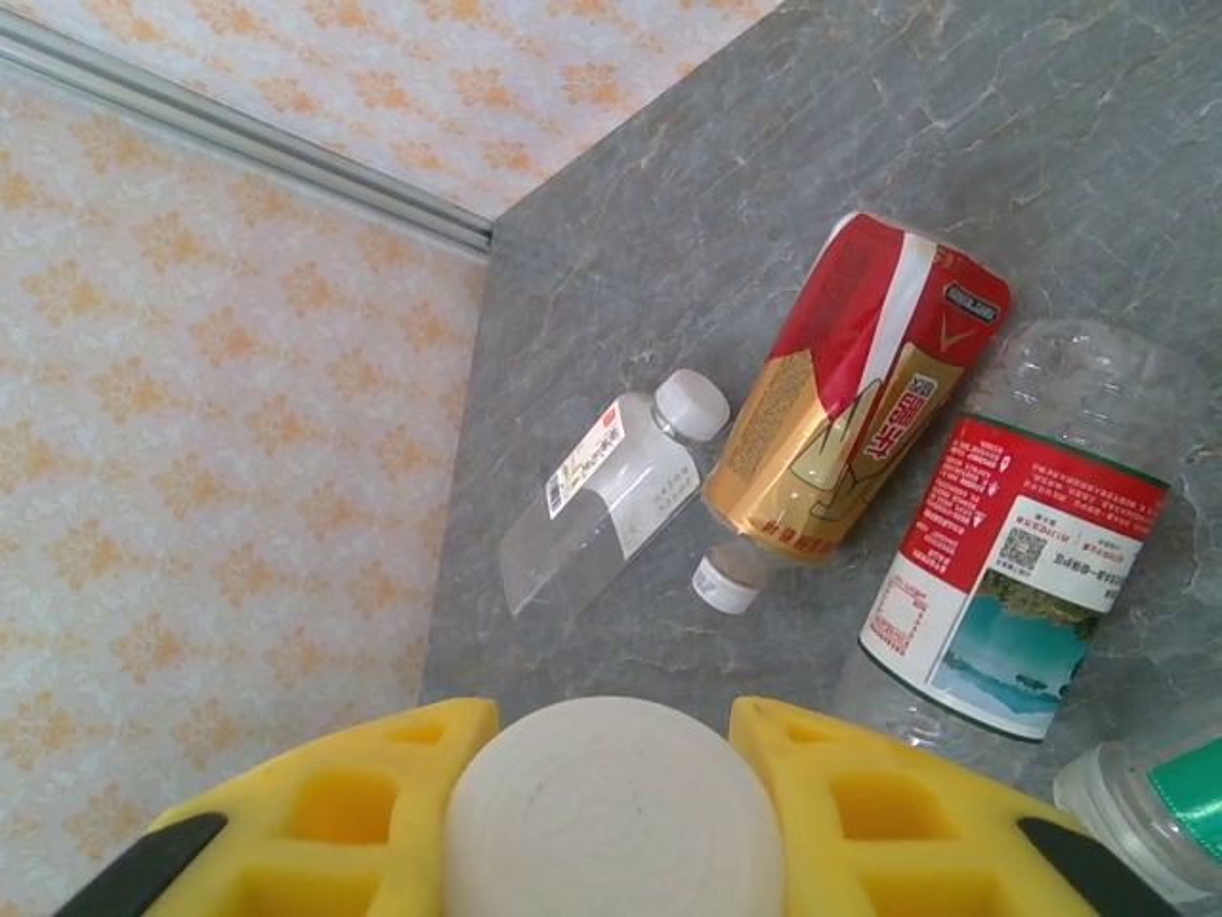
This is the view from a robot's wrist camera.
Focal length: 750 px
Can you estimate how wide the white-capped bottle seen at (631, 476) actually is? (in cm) 7.1 cm
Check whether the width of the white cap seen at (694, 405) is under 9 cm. yep
